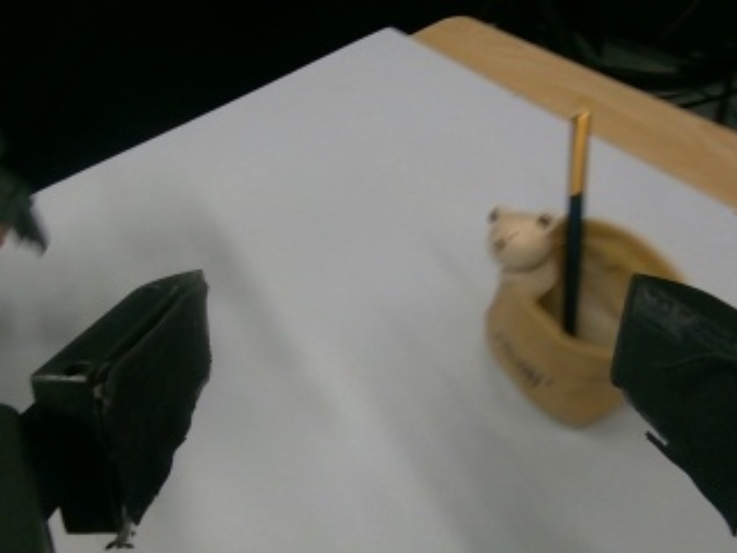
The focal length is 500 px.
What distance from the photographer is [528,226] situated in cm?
20.8

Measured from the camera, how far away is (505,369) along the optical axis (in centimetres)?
26.7

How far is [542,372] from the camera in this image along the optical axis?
0.756 feet

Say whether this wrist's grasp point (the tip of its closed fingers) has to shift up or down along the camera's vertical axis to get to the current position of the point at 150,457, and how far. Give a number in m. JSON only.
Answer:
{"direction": "down", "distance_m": 0.017}

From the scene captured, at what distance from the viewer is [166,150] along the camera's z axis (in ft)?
1.559

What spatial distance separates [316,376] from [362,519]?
0.085 meters

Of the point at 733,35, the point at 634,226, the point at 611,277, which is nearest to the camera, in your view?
the point at 611,277

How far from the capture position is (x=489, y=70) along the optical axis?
50.7cm

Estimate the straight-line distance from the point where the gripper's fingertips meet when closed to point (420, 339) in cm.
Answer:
19.3

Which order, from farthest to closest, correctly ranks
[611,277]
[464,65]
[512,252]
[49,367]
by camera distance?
[464,65] > [611,277] > [512,252] > [49,367]

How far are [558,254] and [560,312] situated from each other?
3.0cm

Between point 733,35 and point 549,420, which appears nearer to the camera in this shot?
point 549,420

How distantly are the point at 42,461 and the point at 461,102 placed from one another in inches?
17.30

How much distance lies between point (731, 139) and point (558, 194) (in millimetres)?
160

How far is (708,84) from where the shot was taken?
4.533 feet

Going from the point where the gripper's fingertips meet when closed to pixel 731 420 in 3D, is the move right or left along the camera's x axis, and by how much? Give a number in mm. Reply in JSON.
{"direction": "right", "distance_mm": 43}

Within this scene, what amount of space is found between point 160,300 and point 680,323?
0.267 ft

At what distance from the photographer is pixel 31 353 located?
34.4cm

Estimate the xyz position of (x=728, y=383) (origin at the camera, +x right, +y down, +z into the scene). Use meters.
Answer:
(0.050, 0.015, 0.069)

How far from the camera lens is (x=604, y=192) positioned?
35.2 cm

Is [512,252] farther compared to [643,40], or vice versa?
[643,40]

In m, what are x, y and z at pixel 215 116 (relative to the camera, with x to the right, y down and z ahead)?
(-0.155, -0.162, 0.501)

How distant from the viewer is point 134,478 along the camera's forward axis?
67 millimetres

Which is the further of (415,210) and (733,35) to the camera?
(733,35)

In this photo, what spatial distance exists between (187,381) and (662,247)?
0.319m

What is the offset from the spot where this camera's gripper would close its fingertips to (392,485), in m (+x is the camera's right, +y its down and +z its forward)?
(0.005, 0.097, 0.139)

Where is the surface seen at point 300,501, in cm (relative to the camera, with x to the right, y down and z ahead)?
(-3.5, 11.5, 25.4)
